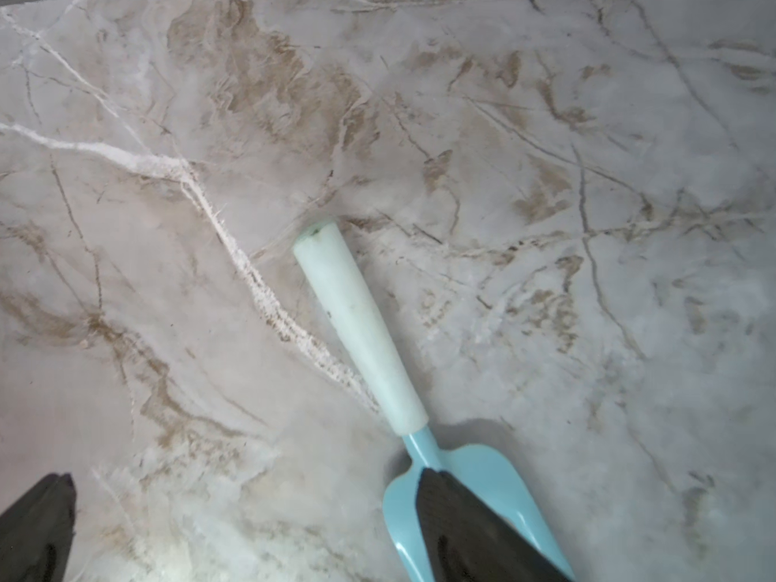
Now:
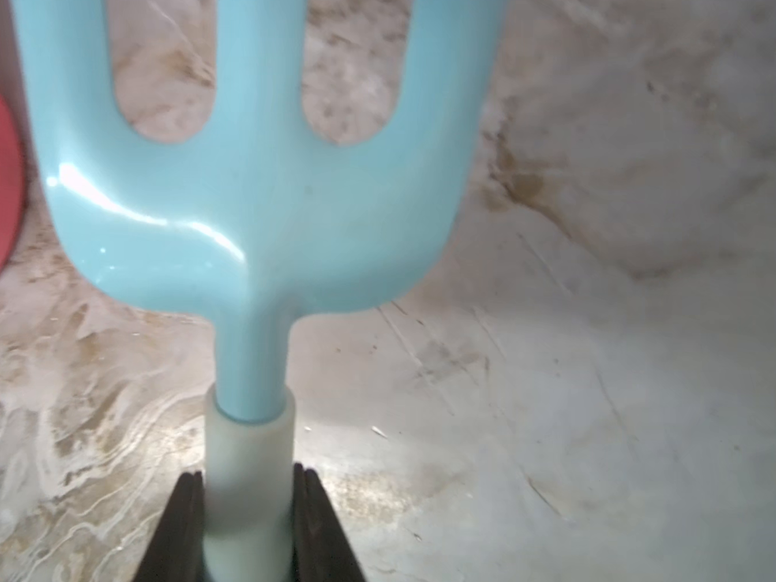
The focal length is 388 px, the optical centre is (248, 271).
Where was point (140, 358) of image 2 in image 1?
out of view
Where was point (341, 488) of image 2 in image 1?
out of view
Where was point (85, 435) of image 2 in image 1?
out of view
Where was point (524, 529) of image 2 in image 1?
out of view
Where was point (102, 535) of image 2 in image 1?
out of view
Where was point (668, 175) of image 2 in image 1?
out of view
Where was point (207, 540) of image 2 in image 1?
moved
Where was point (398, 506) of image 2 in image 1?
out of view
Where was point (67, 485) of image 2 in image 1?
out of view
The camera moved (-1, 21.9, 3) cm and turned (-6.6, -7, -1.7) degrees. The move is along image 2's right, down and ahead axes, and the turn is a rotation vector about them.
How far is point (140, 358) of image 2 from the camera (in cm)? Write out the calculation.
In image 1: out of view, so can't triangulate
Depth by eye ≈ 22.1 cm
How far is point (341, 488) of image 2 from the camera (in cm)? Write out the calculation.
In image 1: out of view, so can't triangulate
Depth by eye ≈ 18.7 cm
